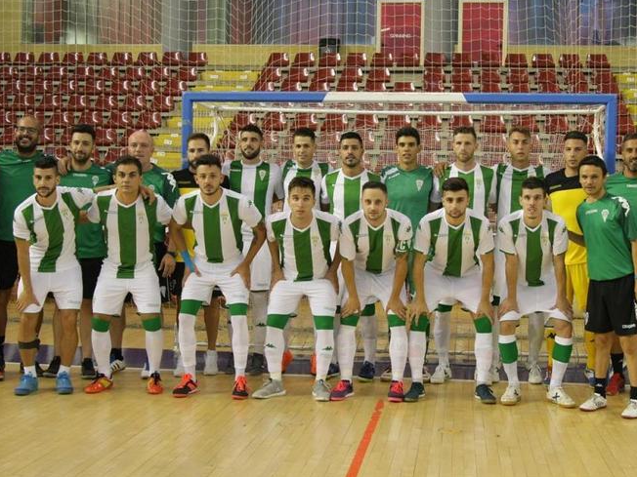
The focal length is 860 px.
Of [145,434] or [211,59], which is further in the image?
[211,59]

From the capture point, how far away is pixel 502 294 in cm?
634

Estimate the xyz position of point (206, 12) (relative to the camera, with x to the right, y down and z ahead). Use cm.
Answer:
(-228, -463, 1764)

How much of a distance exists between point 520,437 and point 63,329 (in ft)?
10.9

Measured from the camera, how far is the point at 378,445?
487 cm

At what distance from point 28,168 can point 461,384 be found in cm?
381

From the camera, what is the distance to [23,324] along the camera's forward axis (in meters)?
6.31

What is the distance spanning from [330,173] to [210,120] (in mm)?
5833

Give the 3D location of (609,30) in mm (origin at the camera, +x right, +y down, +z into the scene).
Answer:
(5727, -4100, 16889)

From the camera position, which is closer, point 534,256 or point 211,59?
point 534,256

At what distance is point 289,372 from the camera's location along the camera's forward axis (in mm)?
7224

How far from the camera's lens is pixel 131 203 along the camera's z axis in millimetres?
6388

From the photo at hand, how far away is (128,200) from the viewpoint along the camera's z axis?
6.38 metres

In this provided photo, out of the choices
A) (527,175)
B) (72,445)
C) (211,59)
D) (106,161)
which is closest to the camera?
(72,445)

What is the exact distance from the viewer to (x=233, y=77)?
16.7 m

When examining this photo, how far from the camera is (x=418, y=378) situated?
20.3ft

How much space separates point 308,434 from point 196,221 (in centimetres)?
202

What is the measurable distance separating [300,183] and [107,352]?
188cm

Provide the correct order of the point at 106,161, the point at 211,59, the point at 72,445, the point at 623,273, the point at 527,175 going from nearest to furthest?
the point at 72,445
the point at 623,273
the point at 527,175
the point at 106,161
the point at 211,59

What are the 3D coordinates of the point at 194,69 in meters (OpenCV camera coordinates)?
(-2.32, -3.17, 16.21)

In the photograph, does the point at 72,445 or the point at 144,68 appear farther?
the point at 144,68

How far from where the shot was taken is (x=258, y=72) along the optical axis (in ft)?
54.7

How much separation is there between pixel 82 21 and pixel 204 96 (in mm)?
11975
